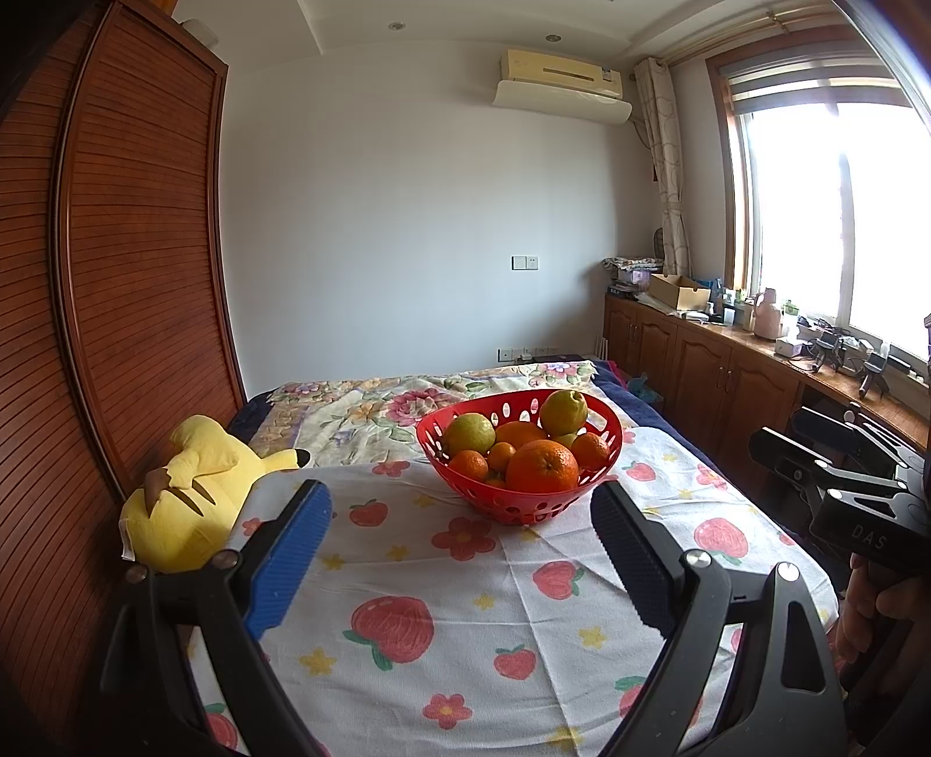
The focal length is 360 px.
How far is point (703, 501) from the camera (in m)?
0.383
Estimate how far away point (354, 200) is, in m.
1.824
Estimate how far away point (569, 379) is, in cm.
145.3
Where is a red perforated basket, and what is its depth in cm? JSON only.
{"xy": [512, 507], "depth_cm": 33.3}
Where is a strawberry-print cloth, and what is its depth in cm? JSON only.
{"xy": [454, 612], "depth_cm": 28.2}
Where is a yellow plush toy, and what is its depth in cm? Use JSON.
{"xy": [198, 495], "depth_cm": 50.4}
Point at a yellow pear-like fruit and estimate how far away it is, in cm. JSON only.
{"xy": [563, 409], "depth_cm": 43.2}
